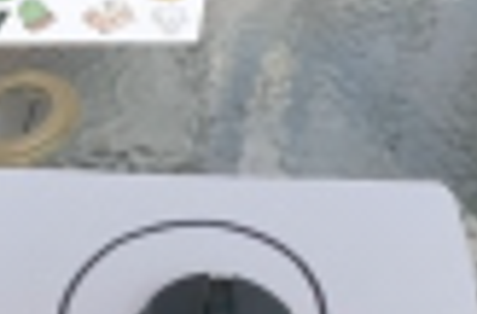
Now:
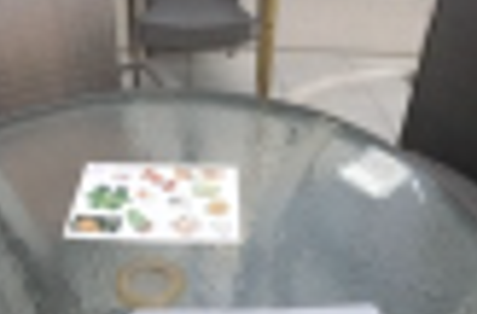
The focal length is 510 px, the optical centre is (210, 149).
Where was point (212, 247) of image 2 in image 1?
[146, 50]
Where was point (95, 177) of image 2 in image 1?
out of view
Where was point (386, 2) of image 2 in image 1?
out of view
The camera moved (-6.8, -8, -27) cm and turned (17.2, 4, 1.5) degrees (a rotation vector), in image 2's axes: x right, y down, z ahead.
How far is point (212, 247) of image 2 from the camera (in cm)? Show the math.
Match in image 1: (146, 50)
Lens distortion: small
Without the rotation = (146, 50) rotated by (-17.2, -4, -1.5) degrees = (110, 207)
Shift in x = 110 - 212 = -102 px
Pixels from centre = 110 - 210 = -100 px
Depth = (focal length · move right - pixels from centre · move ahead) / shift = (510 · (-6.8) - (-100) · (-27)) / (-102) = (-3468 - 2700) / (-102) = -6168 / (-102) = 60.5 cm
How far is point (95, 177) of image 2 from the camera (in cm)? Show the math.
Match in image 1: out of view, so can't triangulate
Depth by eye ≈ 70.4 cm
